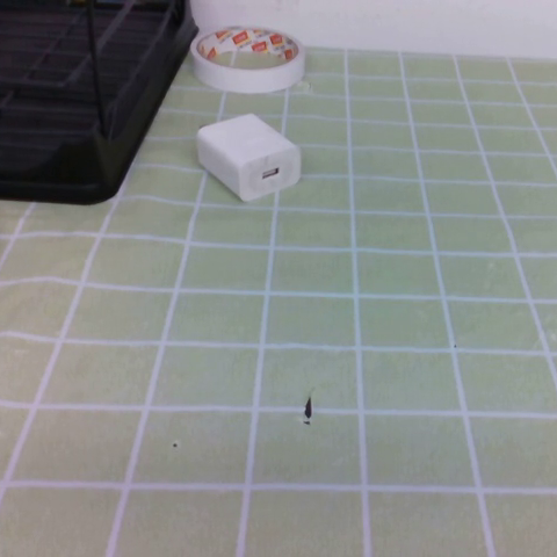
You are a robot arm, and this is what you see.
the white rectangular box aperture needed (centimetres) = 6.2
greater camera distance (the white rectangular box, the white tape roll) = white tape roll
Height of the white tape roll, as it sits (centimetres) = 1.6
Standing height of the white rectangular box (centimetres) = 2.9
